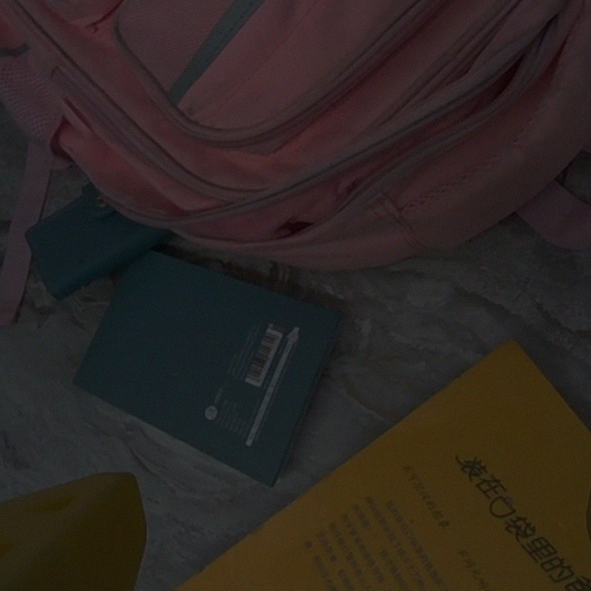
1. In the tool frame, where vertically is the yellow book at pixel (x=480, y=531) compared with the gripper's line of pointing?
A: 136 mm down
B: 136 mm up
A
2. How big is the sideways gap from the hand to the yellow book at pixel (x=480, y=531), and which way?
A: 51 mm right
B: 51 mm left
A
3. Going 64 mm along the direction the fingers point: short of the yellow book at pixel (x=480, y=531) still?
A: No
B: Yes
B
